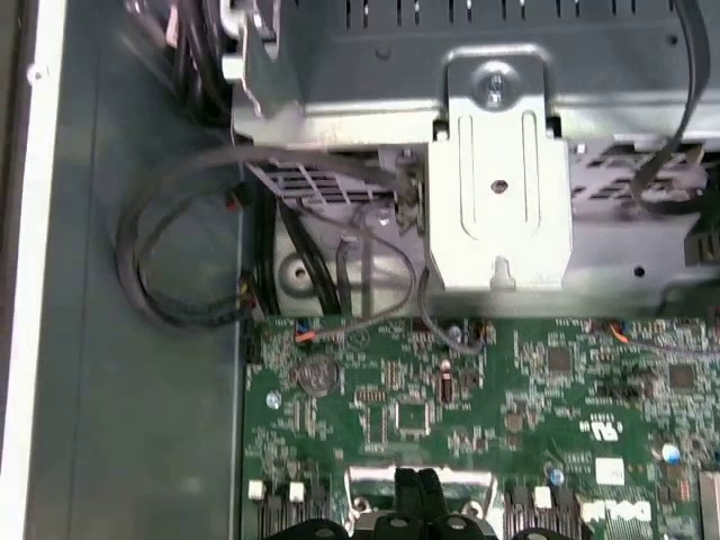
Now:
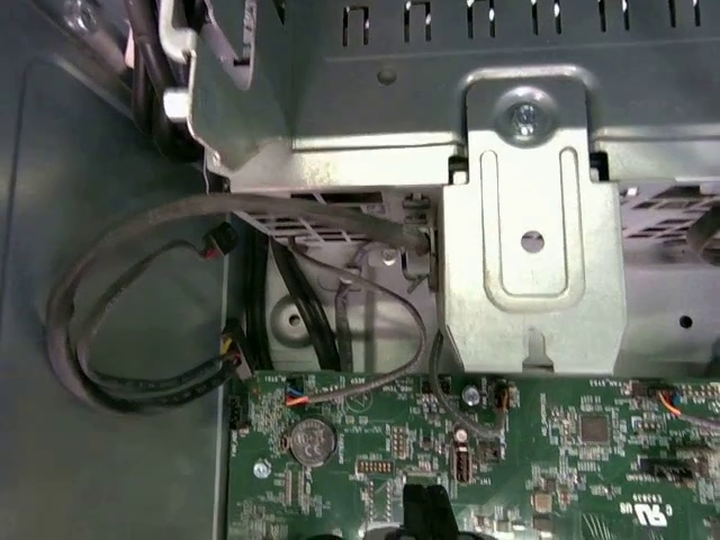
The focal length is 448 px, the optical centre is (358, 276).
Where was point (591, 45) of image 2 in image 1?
[548, 28]
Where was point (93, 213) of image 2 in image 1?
[145, 164]
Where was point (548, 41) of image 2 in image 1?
[514, 25]
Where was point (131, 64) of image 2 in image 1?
[172, 42]
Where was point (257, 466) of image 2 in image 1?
[269, 397]
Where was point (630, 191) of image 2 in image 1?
[579, 148]
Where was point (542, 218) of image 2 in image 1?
[507, 168]
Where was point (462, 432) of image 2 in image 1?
[447, 363]
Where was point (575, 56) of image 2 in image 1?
[535, 37]
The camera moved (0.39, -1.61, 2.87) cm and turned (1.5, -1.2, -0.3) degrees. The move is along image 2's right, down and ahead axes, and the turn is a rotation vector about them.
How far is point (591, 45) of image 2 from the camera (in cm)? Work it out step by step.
Match in image 1: (548, 28)
Lens distortion: small
Corrected for the turn = (548, 28) rotated by (-1.5, 1.2, 0.3) degrees = (558, 42)
Disparity in x = 558 - 591 = -33 px
Pixels from centre = 558 - 358 = 200 px
Depth = (focal length * move right - pixels from centre * move ahead) / disparity = (448 * 0.39 - 200 * 2.87) / (-33) = (174.72 - 574) / (-33) = -399.28 / (-33) = 12.1 cm
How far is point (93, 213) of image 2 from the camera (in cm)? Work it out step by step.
Match in image 1: (145, 164)
Lens distortion: small
Corrected for the turn = (145, 164) rotated by (-1.5, 1.2, 0.3) degrees = (158, 176)
Disparity in x = 158 - 93 = 65 px
Pixels from centre = 158 - 358 = -200 px
Depth = (focal length * move right - pixels from centre * move ahead) / disparity = (448 * 0.39 - (-200) * 2.87) / 65 = (174.72 - (-574)) / 65 = 748.72 / 65 = 11.5 cm
